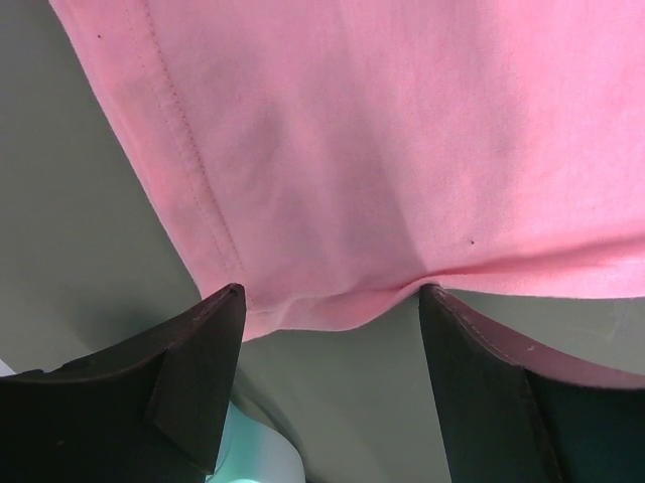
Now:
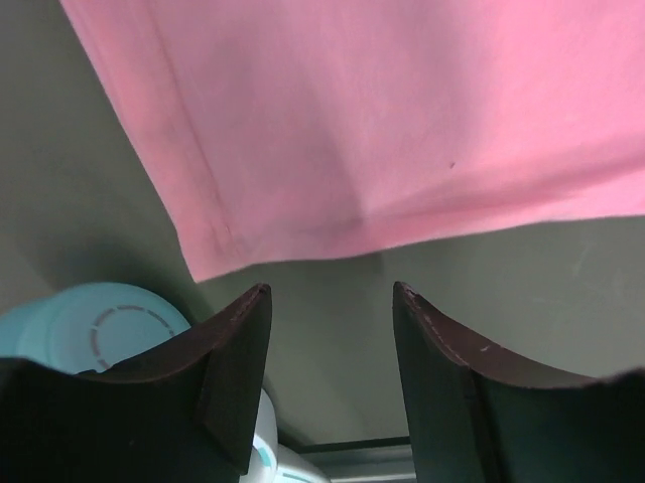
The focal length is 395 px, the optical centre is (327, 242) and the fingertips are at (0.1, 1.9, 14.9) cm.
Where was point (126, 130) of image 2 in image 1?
[155, 208]
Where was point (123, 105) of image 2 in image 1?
[153, 188]
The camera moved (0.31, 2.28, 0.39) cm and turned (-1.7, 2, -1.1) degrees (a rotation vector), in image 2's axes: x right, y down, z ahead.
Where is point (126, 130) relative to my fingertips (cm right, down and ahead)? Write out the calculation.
Match in image 1: (155, 208)
Lens distortion: small
Corrected for the turn = (155, 208) rotated by (1.7, -2, 1.1) degrees = (139, 192)
Parallax in y = 192 − 130 = 62 px
Pixels from centre = 192 − 242 = -50 px
Depth = (focal length × move down − pixels from centre × move ahead) ÷ parallax = (395 × 2.28 − (-50) × 0.39) ÷ 62 = (900.6 − (-19.5)) ÷ 62 = 920.1 ÷ 62 = 14.8 cm
Right of the camera = (x − centre x) × depth ÷ focal length = (126 − 327) × 14.8 ÷ 395 = -7.5 cm
Down from the camera = (y − centre y) × depth ÷ focal length = (130 − 242) × 14.8 ÷ 395 = -4.2 cm
Offset = (right, down, depth) − fingertips = (-7.5, -4.2, 14.8) − (0.1, 1.9, 14.9) = (-7.6, -6.1, -0.1) cm
If I closed now, would that point be between the fingertips? no
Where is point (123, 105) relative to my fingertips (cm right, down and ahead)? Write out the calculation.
Match in image 1: (153, 188)
Lens distortion: small
Corrected for the turn = (153, 188) rotated by (1.7, -2, 1.1) degrees = (137, 171)
Parallax in y = 171 − 105 = 66 px
Pixels from centre = 171 − 242 = -71 px
Depth = (focal length × move down − pixels from centre × move ahead) ÷ parallax = (395 × 2.28 − (-71) × 0.39) ÷ 66 = (900.6 − (-27.69)) ÷ 66 = 928.29 ÷ 66 = 14.1 cm
Right of the camera ≈ -7.4 cm
Down from the camera ≈ -5.0 cm
Offset = (right, down, depth) − fingertips = (-7.4, -5.0, 14.1) − (0.1, 1.9, 14.9) = (-7.5, -6.9, -0.8) cm
If I closed now, would that point be between the fingertips? no
